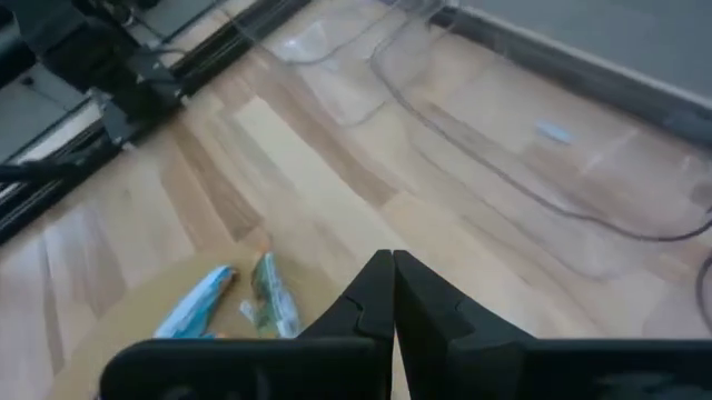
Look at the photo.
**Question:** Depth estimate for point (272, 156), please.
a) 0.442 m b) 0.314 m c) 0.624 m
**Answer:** a

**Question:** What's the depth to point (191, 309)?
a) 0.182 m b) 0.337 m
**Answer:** b

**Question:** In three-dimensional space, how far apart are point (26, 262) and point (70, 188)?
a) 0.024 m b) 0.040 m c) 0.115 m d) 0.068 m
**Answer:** c

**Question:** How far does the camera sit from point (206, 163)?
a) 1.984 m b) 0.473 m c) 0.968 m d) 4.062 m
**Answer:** b

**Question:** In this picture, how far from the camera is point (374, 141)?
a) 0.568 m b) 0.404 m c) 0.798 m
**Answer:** b

